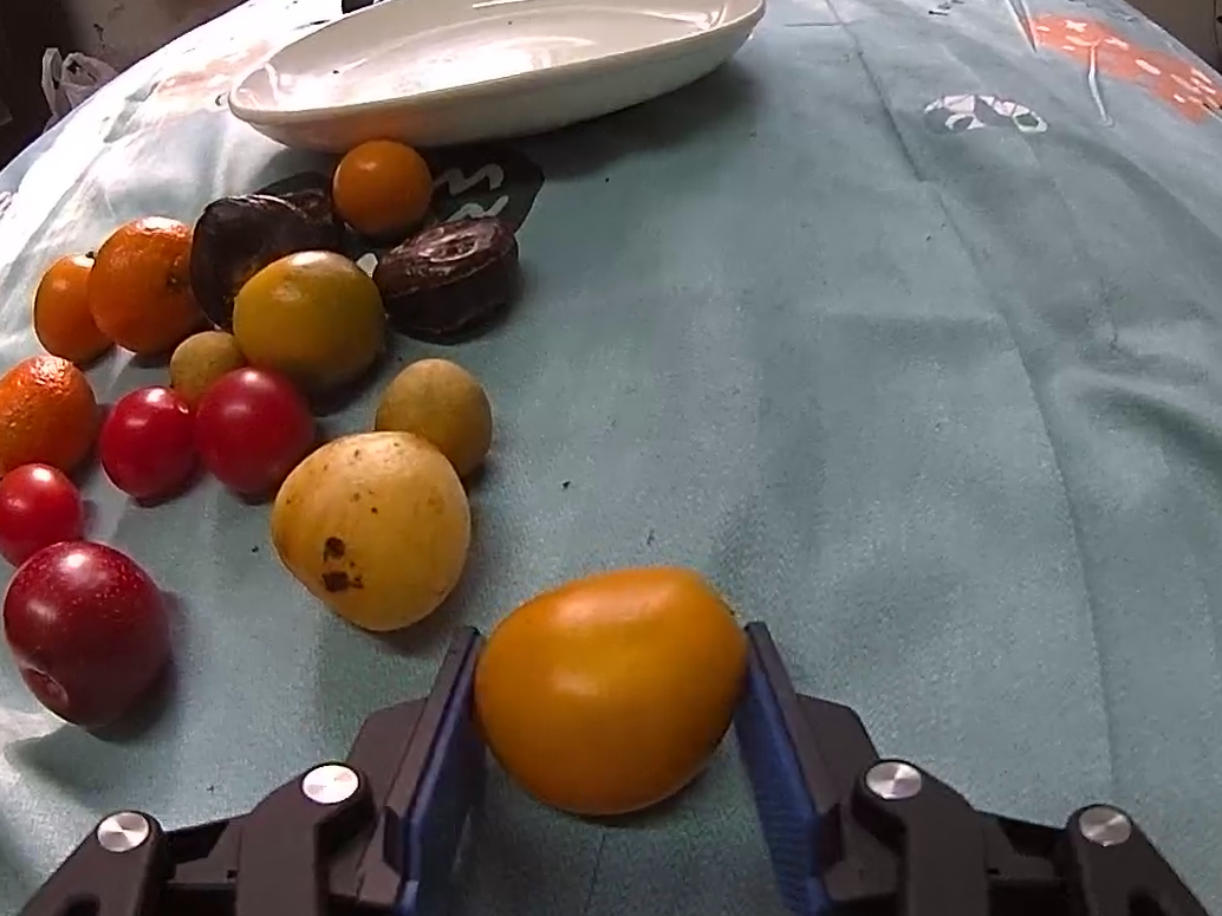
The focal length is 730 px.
Suppose the dark wrinkled fruit at (x=449, y=279) stays put and the red cherry tomato at (x=253, y=418) is blown toward it. Would the red cherry tomato at (x=253, y=418) drift to the right in the photo? -> yes
To push the dark wrinkled fruit at (x=449, y=279) away from the red cherry tomato at (x=253, y=418), which side of the dark wrinkled fruit at (x=449, y=279) does my hand go on, left or right, from the camera's view? -> left
To crop the red cherry tomato at (x=253, y=418) out of the photo while keeping the dark wrinkled fruit at (x=449, y=279), which edge should you trim from: bottom or top? -> bottom
